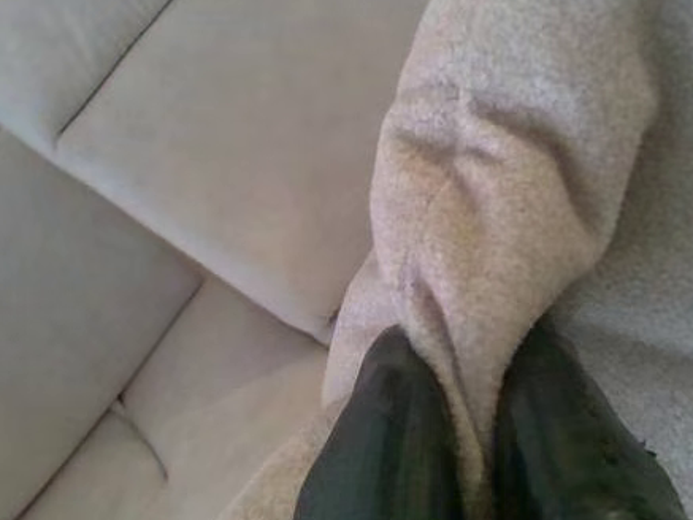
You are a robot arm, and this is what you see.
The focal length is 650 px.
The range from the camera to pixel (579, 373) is 0.070 m.
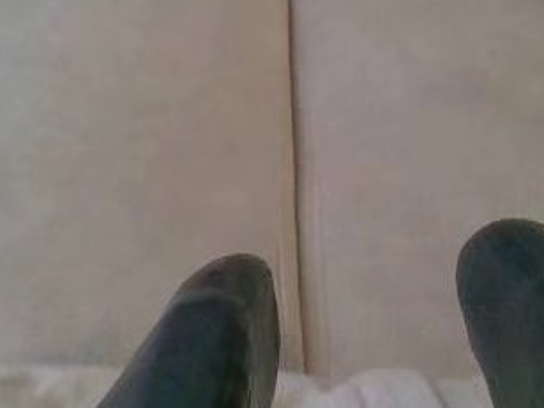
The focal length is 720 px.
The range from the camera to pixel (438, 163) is 0.523 m.
